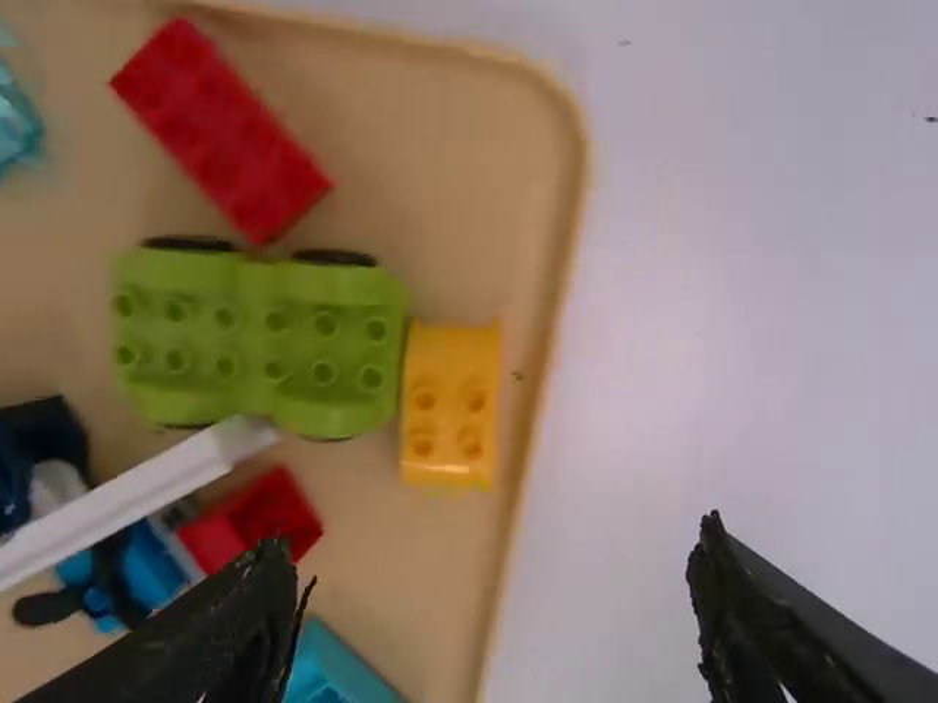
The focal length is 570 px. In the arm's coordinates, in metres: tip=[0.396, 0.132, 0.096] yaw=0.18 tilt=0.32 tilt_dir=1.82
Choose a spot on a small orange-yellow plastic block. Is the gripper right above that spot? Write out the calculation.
Small orange-yellow plastic block: pixel (450, 362)
Going straight down, the gripper lands at: (490, 417)
Error right in the image ≈ -0.013 m
Error up in the image ≈ 0.019 m
Image right, in the arm's axes = (cos(yaw), sin(yaw)) = (cos(0.18), sin(0.18)) = (0.984, 0.179)
Image up, in the arm's axes = (-sin(yaw), cos(yaw)) = (-0.179, 0.984)
Move = error right × image right + error up × image up = -0.013 × (0.984, 0.179) + 0.019 × (-0.179, 0.984) = (-0.016, 0.016) m
Target = tip + move = (0.396, 0.132) + (-0.016, 0.016) = (0.380, 0.148) m
Length of the move = √((-0.016)² + 0.016²) = 0.023 m
Lined up (within 0.02 m)? 0.023 ≥ 0.02, so no
